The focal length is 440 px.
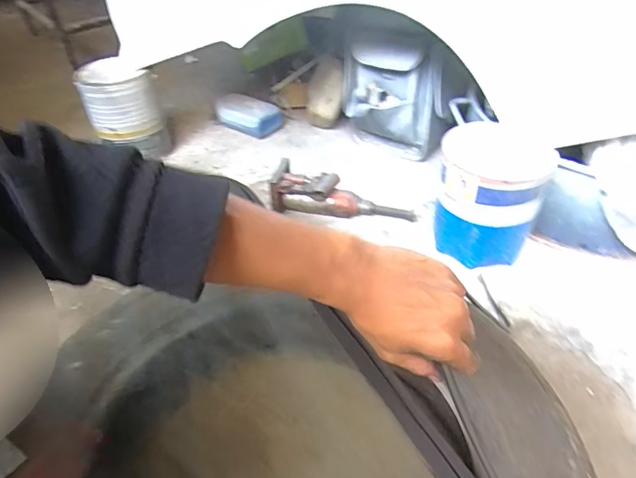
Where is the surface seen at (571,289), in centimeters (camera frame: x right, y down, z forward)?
(41.5, 8.2, 72.5)

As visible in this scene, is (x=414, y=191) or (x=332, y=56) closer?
(x=332, y=56)

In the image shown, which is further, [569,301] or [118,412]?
[569,301]

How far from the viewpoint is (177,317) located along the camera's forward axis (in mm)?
510

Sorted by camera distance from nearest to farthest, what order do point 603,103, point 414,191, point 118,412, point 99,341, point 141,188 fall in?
point 141,188 → point 118,412 → point 99,341 → point 603,103 → point 414,191

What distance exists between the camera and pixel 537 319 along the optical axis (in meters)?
0.69

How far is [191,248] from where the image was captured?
253mm

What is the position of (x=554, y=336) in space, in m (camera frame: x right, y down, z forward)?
(0.356, 0.146, 0.666)

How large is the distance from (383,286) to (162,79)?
94.4 cm

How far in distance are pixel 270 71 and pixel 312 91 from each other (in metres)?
0.12

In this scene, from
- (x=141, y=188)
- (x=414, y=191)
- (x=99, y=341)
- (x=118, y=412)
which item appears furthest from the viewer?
(x=414, y=191)

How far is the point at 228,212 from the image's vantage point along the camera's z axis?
265 millimetres

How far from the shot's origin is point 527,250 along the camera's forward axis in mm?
786

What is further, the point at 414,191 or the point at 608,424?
the point at 414,191

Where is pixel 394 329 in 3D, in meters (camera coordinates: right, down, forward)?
(0.052, 0.061, 0.298)

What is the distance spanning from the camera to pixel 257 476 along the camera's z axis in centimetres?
53.0

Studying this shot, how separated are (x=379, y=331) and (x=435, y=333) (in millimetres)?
38

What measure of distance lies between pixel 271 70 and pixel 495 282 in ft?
2.54

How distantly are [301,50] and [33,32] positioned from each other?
1.68 meters

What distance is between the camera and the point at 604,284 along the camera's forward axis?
726mm

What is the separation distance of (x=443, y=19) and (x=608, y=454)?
86.5 cm

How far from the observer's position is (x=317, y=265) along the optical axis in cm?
28.5

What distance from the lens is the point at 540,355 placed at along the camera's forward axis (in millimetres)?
640
